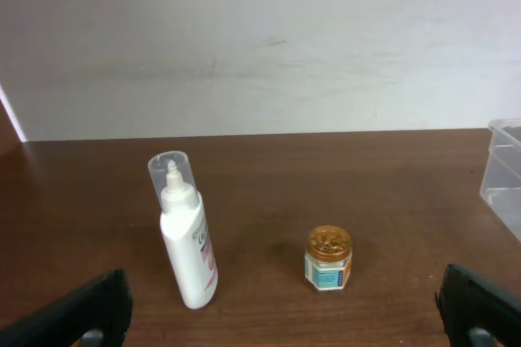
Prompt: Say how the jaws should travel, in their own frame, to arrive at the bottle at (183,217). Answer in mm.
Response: 79 mm to the left, 65 mm down and 129 mm forward.

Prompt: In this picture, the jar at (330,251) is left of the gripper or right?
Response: Right.

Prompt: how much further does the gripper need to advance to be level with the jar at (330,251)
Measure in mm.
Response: Around 149 mm.

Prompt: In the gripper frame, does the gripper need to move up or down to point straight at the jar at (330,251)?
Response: Down.

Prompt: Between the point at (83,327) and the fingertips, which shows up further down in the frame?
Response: The point at (83,327).

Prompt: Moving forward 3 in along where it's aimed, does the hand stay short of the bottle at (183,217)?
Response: Yes.

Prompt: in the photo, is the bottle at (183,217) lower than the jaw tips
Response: No.

